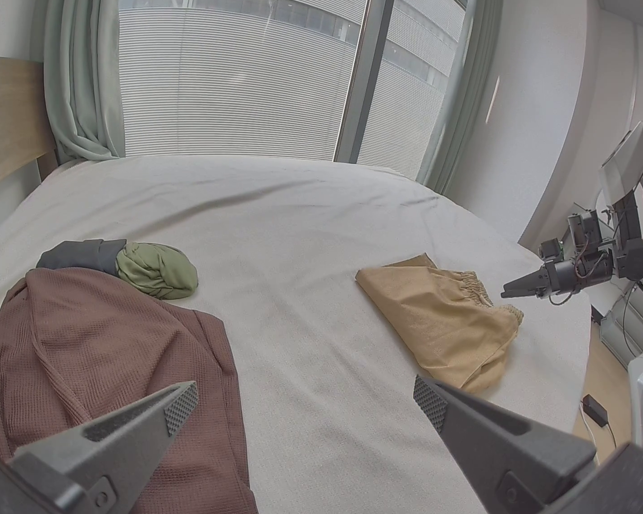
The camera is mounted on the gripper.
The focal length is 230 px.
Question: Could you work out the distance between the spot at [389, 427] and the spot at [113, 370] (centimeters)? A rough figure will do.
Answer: 28 centimeters.

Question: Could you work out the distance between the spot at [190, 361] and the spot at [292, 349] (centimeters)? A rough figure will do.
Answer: 12 centimeters.

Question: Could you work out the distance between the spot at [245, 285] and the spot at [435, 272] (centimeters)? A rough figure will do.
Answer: 36 centimeters.

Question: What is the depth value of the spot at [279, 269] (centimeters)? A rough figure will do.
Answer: 39 centimeters.

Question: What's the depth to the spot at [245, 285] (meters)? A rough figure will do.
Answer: 0.34 meters.

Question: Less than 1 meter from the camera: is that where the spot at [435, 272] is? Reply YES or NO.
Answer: YES.

